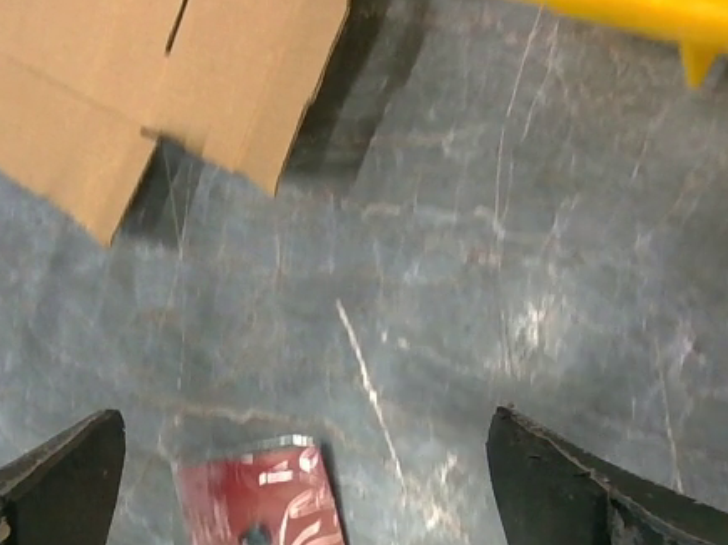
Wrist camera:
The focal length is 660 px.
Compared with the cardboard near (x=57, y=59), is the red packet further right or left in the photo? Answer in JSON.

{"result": "right"}

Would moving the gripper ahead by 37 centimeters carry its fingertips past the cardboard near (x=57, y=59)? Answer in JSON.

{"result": true}

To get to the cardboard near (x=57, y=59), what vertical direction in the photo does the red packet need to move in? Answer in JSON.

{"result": "up"}

